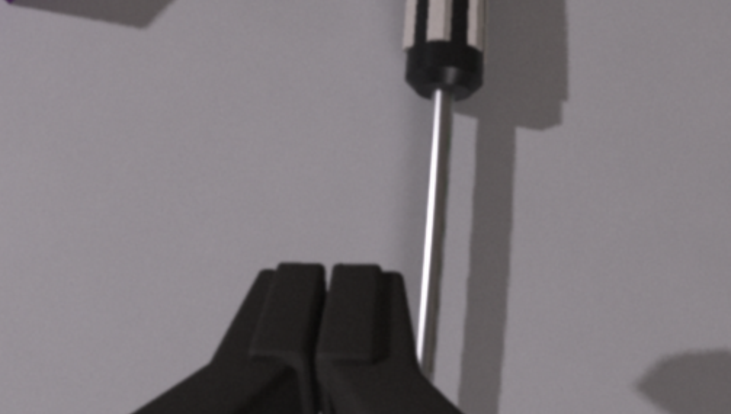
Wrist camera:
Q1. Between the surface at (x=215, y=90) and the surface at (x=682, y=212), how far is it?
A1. 0.138 m

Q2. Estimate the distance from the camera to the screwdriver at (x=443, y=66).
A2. 0.138 m

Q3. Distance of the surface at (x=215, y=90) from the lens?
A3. 0.153 m

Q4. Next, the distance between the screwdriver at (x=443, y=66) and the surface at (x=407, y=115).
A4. 0.022 m

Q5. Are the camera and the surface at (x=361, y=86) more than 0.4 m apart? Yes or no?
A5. No

